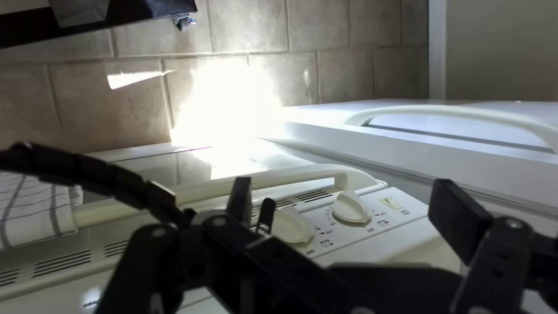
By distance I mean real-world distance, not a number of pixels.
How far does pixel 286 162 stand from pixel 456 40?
3.668 feet

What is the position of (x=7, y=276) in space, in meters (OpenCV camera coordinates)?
(-0.263, 0.116, 0.323)

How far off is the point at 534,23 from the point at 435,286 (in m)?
1.50

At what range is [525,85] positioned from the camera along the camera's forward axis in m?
1.25

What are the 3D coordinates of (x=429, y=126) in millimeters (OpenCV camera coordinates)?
(252, -51, 559)

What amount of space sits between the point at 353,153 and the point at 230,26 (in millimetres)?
773

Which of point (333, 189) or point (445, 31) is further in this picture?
point (445, 31)

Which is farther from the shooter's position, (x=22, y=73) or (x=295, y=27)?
(x=295, y=27)

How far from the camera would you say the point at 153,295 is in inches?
3.22

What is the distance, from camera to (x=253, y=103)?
1.28 metres

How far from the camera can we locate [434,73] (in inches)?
63.13

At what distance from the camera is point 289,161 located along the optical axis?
0.85 meters

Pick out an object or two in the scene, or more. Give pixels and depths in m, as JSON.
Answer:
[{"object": "oven door handle", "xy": [299, 175], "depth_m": 0.456}, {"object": "small cream rocker switch", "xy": [391, 203], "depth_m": 0.465}]

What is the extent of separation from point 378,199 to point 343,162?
0.20 metres

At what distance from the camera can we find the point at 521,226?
4.51 inches

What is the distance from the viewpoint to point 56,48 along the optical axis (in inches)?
36.03

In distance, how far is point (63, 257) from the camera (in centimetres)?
35.2

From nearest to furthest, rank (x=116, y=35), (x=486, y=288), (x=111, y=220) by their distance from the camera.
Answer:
(x=486, y=288) → (x=111, y=220) → (x=116, y=35)
